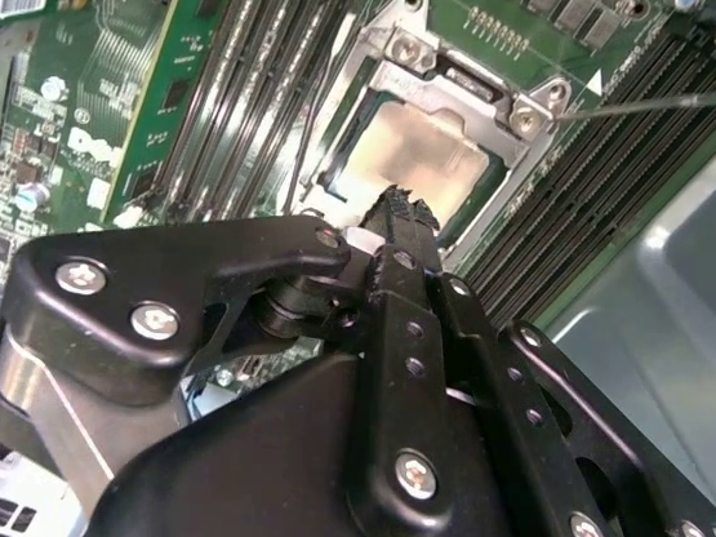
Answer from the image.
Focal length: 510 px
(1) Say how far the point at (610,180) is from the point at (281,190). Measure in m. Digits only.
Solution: 0.12
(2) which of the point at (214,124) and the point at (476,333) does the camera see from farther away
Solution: point at (214,124)
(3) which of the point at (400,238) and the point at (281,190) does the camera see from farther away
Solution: point at (281,190)
